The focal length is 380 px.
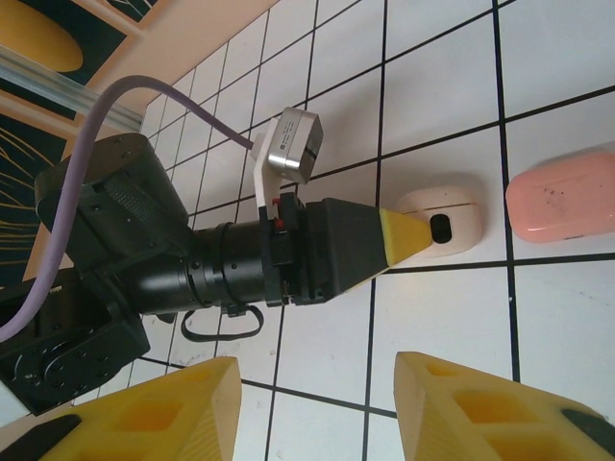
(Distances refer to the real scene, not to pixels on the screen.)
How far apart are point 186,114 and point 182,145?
6.1 cm

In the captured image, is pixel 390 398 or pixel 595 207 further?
pixel 390 398

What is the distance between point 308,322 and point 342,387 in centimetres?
6.4

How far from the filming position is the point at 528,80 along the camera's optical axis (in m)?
0.26

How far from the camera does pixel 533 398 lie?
66 millimetres

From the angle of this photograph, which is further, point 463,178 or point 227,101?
point 227,101

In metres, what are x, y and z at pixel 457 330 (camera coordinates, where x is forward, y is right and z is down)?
(0.244, 0.097, 0.062)

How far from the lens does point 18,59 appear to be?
69.9 cm

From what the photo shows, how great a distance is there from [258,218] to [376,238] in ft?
0.73

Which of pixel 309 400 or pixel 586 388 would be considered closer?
pixel 586 388

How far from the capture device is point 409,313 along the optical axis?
0.27 meters

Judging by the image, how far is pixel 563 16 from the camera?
251 millimetres

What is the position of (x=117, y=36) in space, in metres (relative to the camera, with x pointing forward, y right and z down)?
(0.634, -0.320, -0.333)

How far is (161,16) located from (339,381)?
591mm

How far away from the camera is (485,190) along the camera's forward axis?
0.840 feet

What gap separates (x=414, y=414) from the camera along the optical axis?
0.251ft

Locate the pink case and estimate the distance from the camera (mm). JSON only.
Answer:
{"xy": [563, 206], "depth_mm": 203}

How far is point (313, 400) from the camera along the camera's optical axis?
0.31 metres
